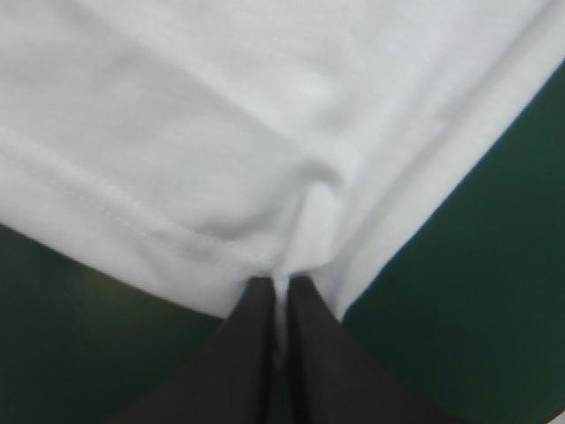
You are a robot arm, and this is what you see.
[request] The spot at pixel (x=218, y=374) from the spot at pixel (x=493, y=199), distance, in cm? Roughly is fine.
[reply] ~8 cm
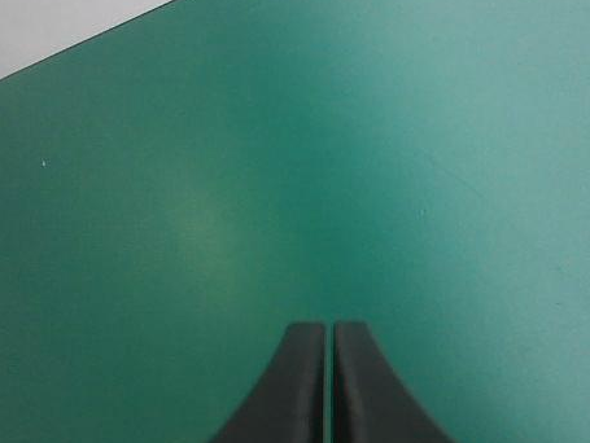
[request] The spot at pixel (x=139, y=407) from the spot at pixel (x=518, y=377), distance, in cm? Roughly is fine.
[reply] ~27 cm
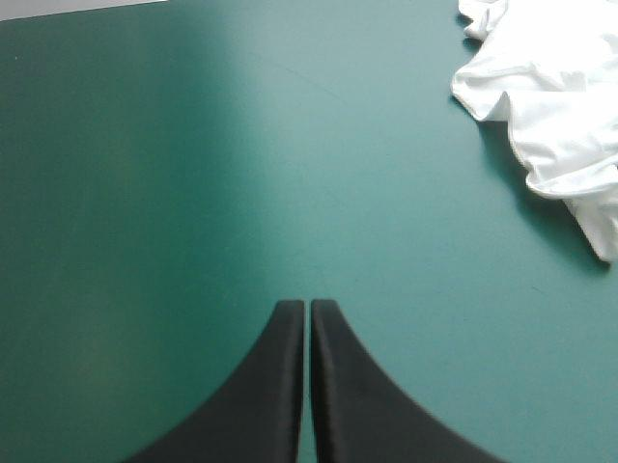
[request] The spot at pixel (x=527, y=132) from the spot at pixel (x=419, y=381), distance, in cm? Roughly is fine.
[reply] ~22 cm
